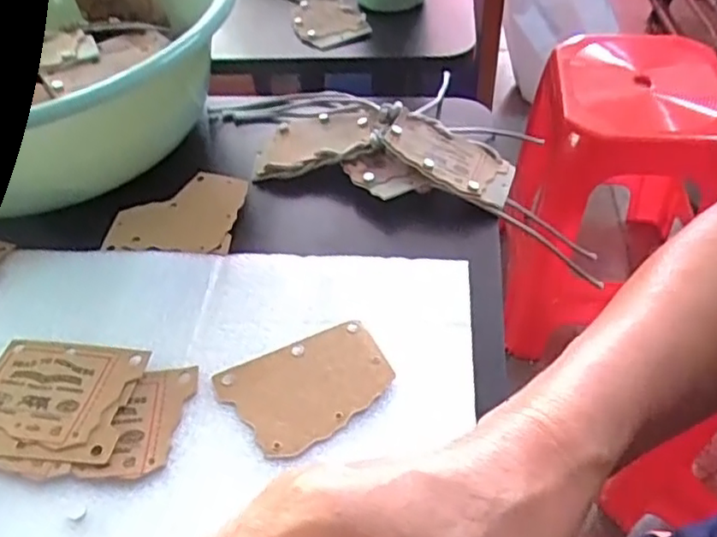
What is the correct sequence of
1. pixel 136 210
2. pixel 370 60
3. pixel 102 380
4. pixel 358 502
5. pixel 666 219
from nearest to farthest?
pixel 358 502, pixel 102 380, pixel 136 210, pixel 370 60, pixel 666 219

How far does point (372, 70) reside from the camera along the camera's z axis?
0.56 metres

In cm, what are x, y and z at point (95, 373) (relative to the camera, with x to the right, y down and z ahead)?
(-12.8, 5.1, 31.4)

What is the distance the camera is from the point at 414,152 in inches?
15.95

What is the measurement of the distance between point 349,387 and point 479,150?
199 millimetres

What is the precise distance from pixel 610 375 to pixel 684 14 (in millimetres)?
2549

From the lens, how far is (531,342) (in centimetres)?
119.0

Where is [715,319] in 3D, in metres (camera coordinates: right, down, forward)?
(0.144, 0.021, 0.259)

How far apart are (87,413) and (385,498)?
0.599 feet

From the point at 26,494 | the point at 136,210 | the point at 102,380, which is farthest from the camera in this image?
the point at 136,210

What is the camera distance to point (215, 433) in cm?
28.9

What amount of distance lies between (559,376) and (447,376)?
0.08m

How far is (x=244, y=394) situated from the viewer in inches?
11.91

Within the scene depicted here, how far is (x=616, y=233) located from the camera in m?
1.42

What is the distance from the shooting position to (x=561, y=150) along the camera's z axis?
1.06 m

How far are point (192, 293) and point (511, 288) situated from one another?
0.83 m

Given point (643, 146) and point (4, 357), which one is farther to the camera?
point (643, 146)

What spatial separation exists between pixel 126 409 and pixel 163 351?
0.114 ft

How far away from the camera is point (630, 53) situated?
1142 mm

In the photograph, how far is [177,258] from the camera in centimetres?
37.4

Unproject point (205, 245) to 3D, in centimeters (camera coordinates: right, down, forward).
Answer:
(-9.3, -1.4, 39.1)

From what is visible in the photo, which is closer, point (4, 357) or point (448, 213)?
point (4, 357)
